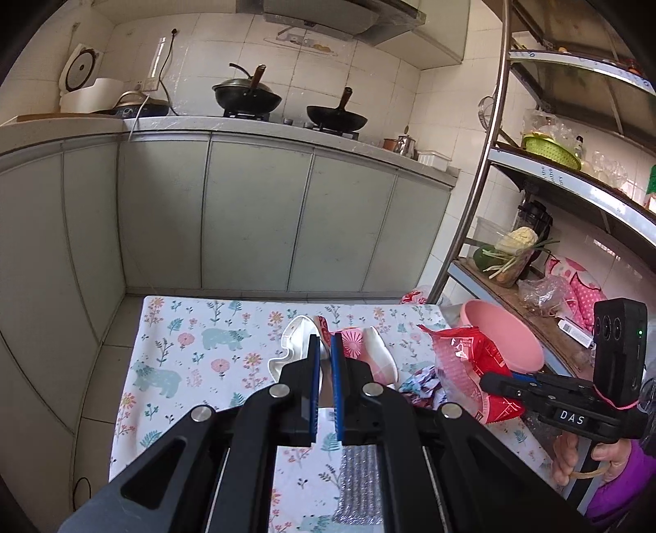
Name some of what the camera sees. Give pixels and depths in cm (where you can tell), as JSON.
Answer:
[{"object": "white rice cooker", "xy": [88, 88]}, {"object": "green plastic colander", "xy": [552, 152]}, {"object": "crumpled red-and-white paper cup", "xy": [353, 345], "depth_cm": 15.9}]

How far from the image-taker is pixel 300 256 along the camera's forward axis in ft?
3.608

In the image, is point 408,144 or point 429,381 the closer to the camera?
point 429,381

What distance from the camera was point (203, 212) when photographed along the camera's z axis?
2.810 ft

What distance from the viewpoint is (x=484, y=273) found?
0.647 meters

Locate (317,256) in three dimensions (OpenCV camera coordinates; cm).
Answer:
(-3.8, -10.0, 113.3)

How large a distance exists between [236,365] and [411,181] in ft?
3.589

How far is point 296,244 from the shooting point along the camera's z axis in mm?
1066

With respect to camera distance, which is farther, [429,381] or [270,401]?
[429,381]

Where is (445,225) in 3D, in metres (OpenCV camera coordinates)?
(0.638, -0.288, 1.226)

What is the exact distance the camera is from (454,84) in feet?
3.350

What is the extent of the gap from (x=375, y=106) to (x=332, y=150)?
802mm

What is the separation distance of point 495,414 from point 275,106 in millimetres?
1269

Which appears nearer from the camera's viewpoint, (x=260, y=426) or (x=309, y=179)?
(x=260, y=426)

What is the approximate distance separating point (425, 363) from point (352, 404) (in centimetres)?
32.3

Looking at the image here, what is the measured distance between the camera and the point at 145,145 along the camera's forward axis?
25.02 inches

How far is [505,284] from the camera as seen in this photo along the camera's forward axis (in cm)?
62.4

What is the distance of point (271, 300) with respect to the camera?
1.173 m
